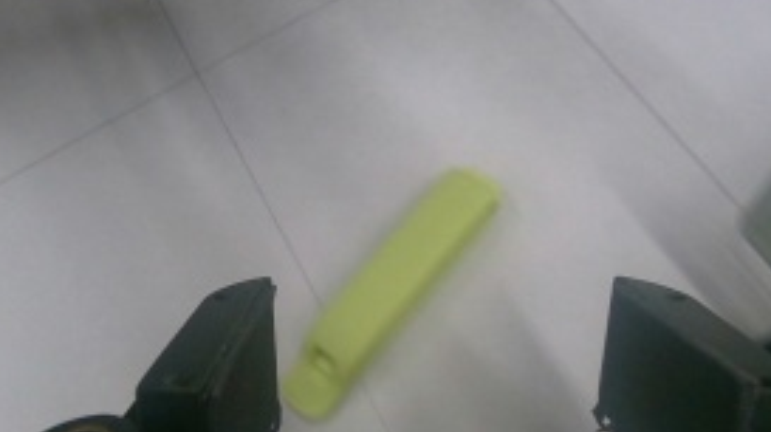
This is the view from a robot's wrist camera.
From the image, the width of the yellow-green bent clip is estimated at 0.014m.
From the lens, the yellow-green bent clip is about 0.132m away.
The estimate for the length of the yellow-green bent clip is 0.066m.
